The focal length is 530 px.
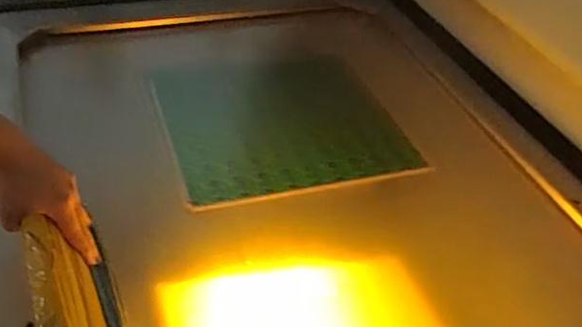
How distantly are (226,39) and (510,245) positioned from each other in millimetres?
677

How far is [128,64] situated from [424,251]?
2.126 feet

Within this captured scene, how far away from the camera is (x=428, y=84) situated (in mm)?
1070

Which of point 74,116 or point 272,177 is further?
point 74,116

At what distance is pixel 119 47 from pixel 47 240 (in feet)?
1.941

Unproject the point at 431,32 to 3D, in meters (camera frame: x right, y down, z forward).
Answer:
(0.293, -0.277, 1.190)

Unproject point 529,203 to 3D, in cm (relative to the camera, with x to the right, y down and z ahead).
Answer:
(38.4, 6.7, 91.8)

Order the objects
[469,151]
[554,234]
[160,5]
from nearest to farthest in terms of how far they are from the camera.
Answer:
[554,234] < [469,151] < [160,5]

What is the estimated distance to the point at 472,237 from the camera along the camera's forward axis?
963 millimetres

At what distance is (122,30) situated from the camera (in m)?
1.057

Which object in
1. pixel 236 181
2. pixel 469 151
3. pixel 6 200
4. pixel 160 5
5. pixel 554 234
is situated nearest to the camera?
pixel 6 200

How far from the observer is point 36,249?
52.1cm

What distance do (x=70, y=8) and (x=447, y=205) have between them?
0.828 metres

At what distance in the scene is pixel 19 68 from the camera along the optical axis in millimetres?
944

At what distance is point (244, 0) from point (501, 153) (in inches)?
23.77

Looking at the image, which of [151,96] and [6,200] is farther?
[151,96]

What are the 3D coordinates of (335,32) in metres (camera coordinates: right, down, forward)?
(0.091, -0.285, 1.199)

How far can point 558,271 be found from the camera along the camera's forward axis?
88.2 cm

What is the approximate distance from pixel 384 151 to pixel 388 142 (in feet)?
0.102

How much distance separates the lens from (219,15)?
1146 mm

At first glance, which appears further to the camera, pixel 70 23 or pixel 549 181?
pixel 70 23

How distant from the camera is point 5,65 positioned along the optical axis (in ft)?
3.064

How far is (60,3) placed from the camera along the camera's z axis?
106.5cm
